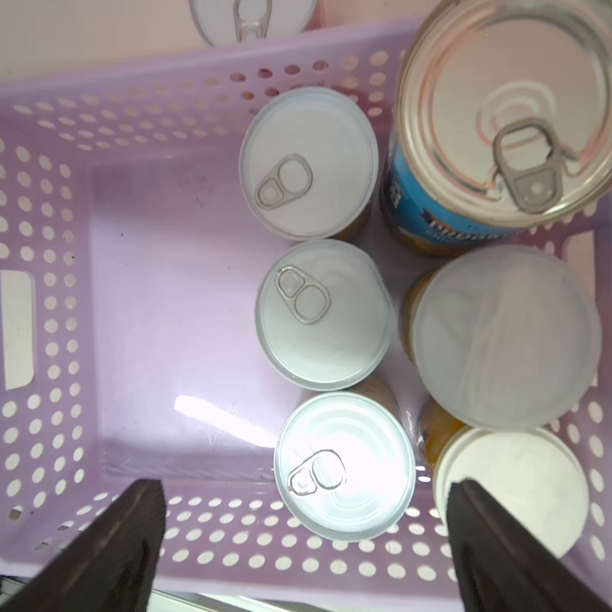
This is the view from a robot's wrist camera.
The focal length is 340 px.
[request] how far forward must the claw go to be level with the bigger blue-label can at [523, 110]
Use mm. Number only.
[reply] 81
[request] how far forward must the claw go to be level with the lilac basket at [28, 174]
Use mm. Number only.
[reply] 177
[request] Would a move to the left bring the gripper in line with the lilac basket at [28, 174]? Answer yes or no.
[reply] yes
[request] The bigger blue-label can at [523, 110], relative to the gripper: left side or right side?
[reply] right
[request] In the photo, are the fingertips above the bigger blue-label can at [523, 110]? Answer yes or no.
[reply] no
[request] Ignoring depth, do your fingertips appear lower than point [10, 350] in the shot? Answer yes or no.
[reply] yes
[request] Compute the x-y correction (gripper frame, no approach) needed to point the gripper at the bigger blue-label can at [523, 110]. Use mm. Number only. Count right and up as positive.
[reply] (77, 91)
